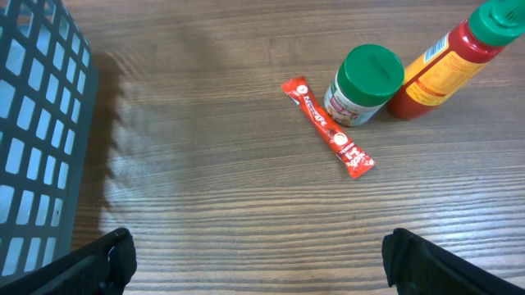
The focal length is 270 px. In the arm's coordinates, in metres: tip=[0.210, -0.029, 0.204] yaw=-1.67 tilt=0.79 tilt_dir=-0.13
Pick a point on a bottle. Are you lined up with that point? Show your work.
Bottle: pixel (454, 60)
Where the gripper would land, going straight down: (255, 240)
Gap right in the image ~ 0.193 m
Gap up in the image ~ 0.171 m
Image right, in the arm's axes = (cos(yaw), sin(yaw)) = (cos(-1.67), sin(-1.67)) = (-0.099, -0.995)
Image up, in the arm's axes = (-sin(yaw), cos(yaw)) = (0.995, -0.099)
Move = gap right * image right + gap up * image up = 0.193 * (-0.099, -0.995) + 0.171 * (0.995, -0.099) = (0.151, -0.209) m
Goal = tip + move = (0.210, -0.029) + (0.151, -0.209) = (0.361, -0.238) m
Distance to move = sqrt(0.151**2 + (-0.209)**2) = 0.258 m
Lined up (within 0.02 m)? 0.258 >= 0.02, so no
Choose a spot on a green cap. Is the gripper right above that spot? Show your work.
Green cap: pixel (371, 74)
Where the gripper would land, going straight down: (255, 240)
Gap right in the image ~ 0.118 m
Gap up in the image ~ 0.169 m
Image right, in the arm's axes = (cos(yaw), sin(yaw)) = (cos(-1.67), sin(-1.67)) = (-0.099, -0.995)
Image up, in the arm's axes = (-sin(yaw), cos(yaw)) = (0.995, -0.099)
Move = gap right * image right + gap up * image up = 0.118 * (-0.099, -0.995) + 0.169 * (0.995, -0.099) = (0.156, -0.134) m
Goal = tip + move = (0.210, -0.029) + (0.156, -0.134) = (0.366, -0.163) m
Distance to move = sqrt(0.156**2 + (-0.134)**2) = 0.206 m
Lined up (within 0.02 m)? 0.206 >= 0.02, so no
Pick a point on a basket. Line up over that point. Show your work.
Basket: pixel (47, 70)
Where the gripper would land, going straight down: (255, 240)
Gap right in the image ~ -0.194 m
Gap up in the image ~ 0.145 m
Image right, in the arm's axes = (cos(yaw), sin(yaw)) = (cos(-1.67), sin(-1.67)) = (-0.099, -0.995)
Image up, in the arm's axes = (-sin(yaw), cos(yaw)) = (0.995, -0.099)
Move = gap right * image right + gap up * image up = -0.194 * (-0.099, -0.995) + 0.145 * (0.995, -0.099) = (0.163, 0.179) m
Goal = tip + move = (0.210, -0.029) + (0.163, 0.179) = (0.373, 0.150) m
Distance to move = sqrt(0.163**2 + 0.179**2) = 0.242 m
Lined up already (within 0.02 m)? 0.242 >= 0.02, so no
